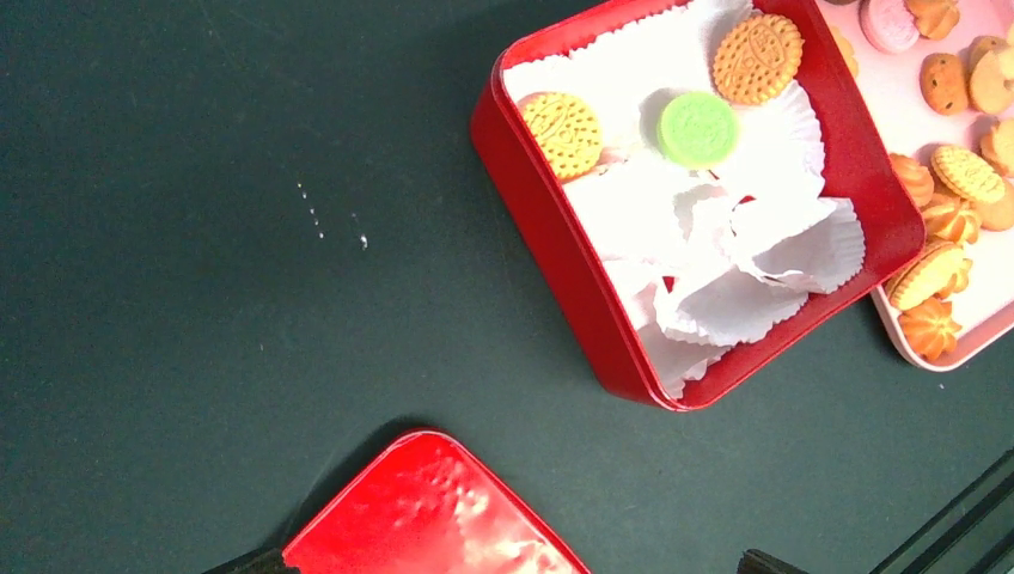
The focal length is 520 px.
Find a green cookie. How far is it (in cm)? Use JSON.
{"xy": [698, 124], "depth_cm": 27.7}
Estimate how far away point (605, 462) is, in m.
0.278
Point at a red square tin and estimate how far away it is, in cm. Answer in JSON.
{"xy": [860, 178], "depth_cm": 28.7}
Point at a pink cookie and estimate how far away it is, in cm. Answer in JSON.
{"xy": [889, 24], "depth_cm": 34.3}
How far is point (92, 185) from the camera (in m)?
0.230
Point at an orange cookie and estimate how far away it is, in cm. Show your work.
Pixel: (920, 280)
Edge pixels: (893, 306), (957, 245)
Size in the image = √((957 - 893)² + (306 - 245)²) = 88 px
Actual size ≈ 5.2 cm
Distance from the camera = focal length · actual size / size in the image = 520 · 5.2 / 88 = 30.7 cm
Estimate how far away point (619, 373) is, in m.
0.248
